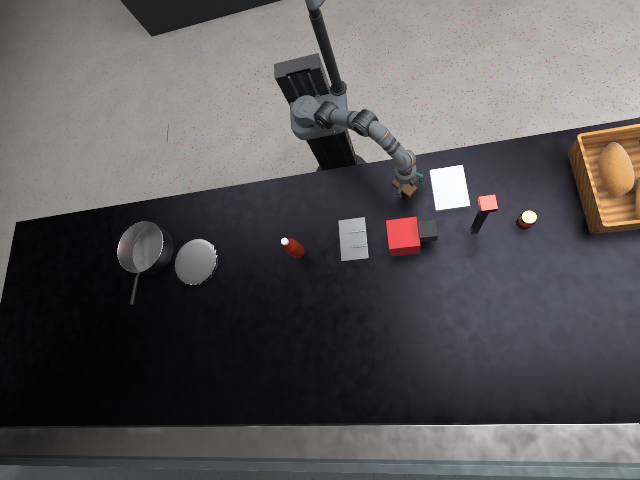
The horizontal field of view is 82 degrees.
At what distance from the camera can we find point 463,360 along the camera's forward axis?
5.306ft

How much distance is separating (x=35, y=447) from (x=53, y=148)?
3486mm

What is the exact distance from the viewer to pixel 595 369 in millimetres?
1490

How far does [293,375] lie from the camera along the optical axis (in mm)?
1783

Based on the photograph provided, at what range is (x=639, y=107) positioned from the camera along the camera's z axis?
102.99 inches

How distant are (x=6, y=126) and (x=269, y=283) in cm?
443.5

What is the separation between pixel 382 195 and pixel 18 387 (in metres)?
2.39

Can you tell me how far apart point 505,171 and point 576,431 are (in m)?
1.14

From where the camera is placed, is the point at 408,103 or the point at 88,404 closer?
the point at 88,404

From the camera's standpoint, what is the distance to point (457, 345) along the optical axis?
163.9 centimetres

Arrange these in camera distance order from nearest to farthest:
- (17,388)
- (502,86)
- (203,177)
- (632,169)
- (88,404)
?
(632,169)
(88,404)
(17,388)
(502,86)
(203,177)

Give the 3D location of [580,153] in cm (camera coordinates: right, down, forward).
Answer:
(114.8, -38.1, 161.6)

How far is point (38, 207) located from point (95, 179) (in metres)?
0.72

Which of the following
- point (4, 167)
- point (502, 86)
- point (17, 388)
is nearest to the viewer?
point (17, 388)

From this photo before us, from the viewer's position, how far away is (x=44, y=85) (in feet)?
14.21

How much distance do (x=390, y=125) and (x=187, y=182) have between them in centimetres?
191.3

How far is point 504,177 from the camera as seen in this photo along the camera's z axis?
1.78m

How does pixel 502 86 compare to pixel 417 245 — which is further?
pixel 502 86

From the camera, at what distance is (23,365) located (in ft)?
7.20

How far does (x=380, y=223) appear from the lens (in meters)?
1.88

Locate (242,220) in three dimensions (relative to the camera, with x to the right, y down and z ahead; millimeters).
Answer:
(-440, -111, 2083)

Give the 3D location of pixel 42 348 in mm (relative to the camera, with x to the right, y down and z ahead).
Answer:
(-1659, 648, 2192)
